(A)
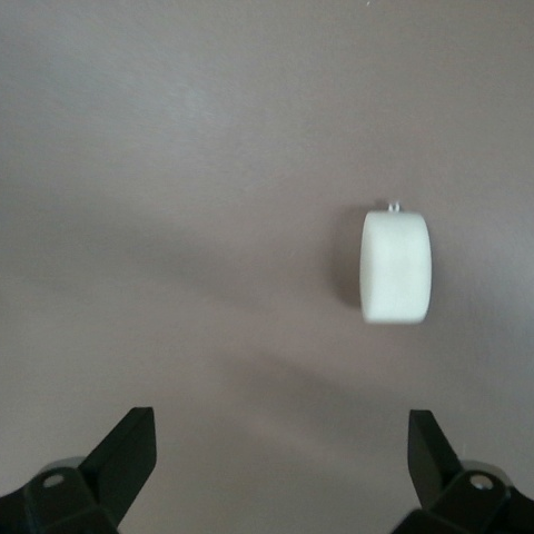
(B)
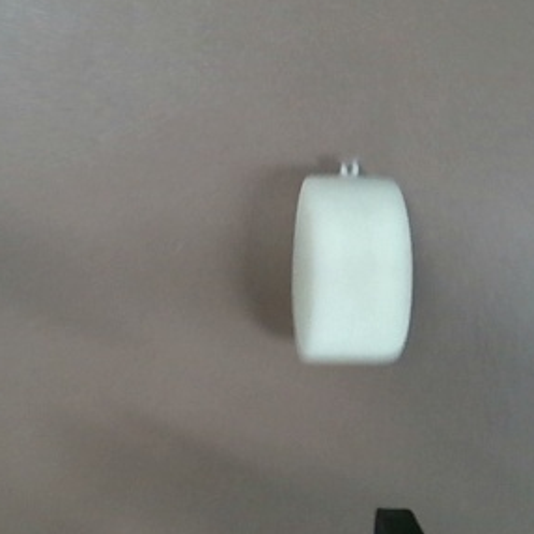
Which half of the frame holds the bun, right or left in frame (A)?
right
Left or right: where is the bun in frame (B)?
right
